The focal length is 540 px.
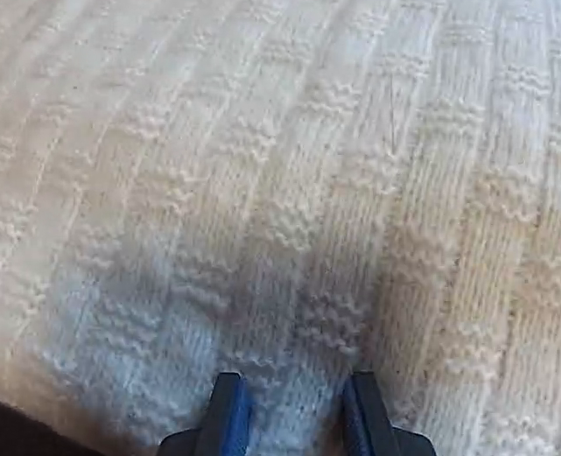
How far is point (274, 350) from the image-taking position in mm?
115

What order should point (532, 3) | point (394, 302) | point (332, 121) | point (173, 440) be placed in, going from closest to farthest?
point (173, 440), point (394, 302), point (332, 121), point (532, 3)

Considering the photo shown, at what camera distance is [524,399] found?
96mm

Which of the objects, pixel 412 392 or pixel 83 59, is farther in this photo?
pixel 83 59

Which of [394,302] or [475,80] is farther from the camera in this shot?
[475,80]

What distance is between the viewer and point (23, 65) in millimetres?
174

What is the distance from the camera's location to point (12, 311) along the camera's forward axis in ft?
0.422

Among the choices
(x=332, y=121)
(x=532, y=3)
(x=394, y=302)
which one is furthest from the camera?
(x=532, y=3)

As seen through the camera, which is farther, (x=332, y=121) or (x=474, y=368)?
(x=332, y=121)

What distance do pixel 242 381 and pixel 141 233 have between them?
0.149 feet

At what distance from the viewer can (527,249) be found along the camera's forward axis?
0.110m

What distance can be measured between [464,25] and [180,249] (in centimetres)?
10.9

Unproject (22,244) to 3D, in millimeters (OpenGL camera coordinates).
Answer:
(-71, -4, -137)

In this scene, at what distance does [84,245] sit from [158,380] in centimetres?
4.1

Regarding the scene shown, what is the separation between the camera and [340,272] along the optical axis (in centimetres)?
11.8

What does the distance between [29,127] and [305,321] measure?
0.108 meters

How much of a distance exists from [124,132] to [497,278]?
0.105m

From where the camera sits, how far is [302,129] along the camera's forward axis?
0.448ft

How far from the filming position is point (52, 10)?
194 mm

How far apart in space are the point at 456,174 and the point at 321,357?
5.2cm

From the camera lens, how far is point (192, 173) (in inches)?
5.34

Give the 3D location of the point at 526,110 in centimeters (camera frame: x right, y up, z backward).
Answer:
(6.4, 3.1, -12.8)

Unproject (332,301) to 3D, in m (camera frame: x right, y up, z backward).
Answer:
(0.011, -0.016, -0.116)
